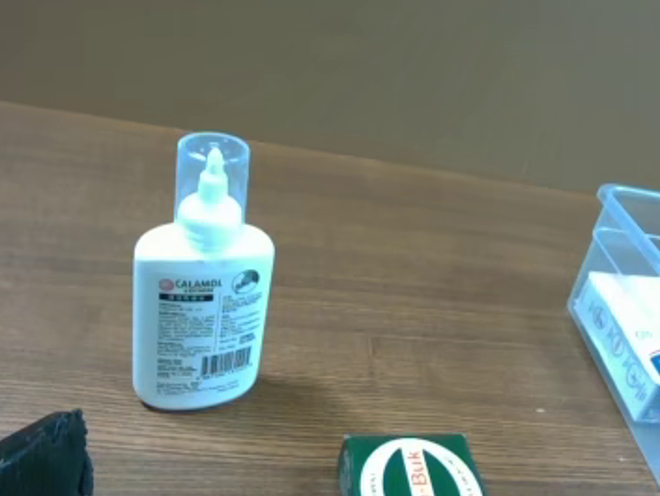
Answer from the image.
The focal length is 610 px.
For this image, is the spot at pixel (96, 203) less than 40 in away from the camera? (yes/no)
Yes
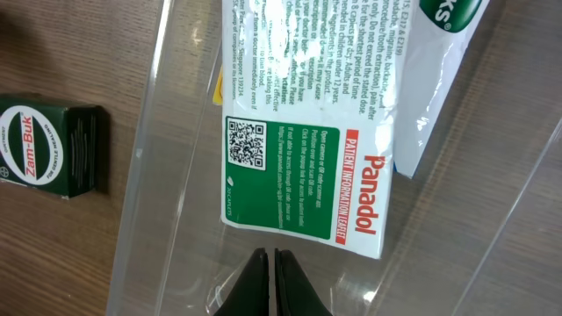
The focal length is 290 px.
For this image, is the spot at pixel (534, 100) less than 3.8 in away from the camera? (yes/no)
No
